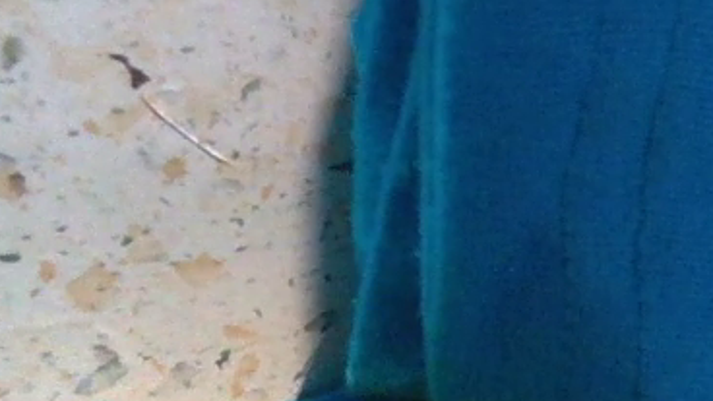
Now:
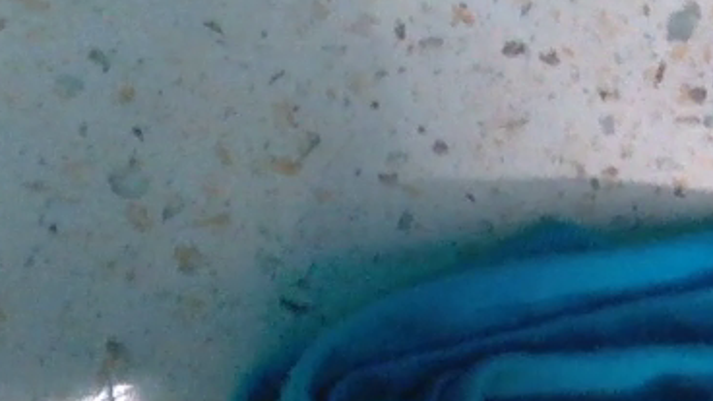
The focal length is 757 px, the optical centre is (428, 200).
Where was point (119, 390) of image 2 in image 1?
moved
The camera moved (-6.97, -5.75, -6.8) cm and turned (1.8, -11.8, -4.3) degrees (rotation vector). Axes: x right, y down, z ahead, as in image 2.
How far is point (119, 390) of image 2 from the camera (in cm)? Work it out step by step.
Match in image 1: it moved, so can't triangulate
Depth ≈ 8.9 cm
